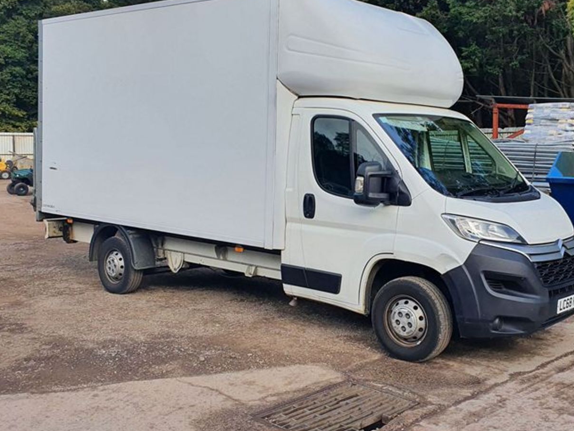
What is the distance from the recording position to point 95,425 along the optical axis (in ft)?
15.3

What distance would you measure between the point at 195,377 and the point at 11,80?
23348 millimetres

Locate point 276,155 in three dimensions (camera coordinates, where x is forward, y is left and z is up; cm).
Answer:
(660, 10, 59)

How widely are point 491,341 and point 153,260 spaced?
4.19m

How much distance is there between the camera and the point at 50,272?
33.6 ft

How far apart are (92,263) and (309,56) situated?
6.27 m

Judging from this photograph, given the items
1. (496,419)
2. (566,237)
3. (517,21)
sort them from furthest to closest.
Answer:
(517,21), (566,237), (496,419)

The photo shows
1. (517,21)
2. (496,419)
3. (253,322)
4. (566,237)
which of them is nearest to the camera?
(496,419)

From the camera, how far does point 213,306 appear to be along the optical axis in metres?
8.15

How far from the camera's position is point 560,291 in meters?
5.66

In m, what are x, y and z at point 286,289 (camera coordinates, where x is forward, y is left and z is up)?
(6.82, 0.00, -0.74)

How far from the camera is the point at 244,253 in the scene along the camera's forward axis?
7.37 m

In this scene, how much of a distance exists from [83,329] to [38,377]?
1499mm

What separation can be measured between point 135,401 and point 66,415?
0.50 meters

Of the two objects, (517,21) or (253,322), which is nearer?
(253,322)

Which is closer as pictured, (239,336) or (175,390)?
(175,390)

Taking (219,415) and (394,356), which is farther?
(394,356)

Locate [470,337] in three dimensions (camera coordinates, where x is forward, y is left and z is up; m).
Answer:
(6.08, -1.68, -1.11)

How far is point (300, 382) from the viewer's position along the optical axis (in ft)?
18.2

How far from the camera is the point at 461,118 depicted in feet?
22.8

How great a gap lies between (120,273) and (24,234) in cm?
710

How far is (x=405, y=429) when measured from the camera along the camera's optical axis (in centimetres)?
457

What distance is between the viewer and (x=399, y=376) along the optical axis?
5614 mm
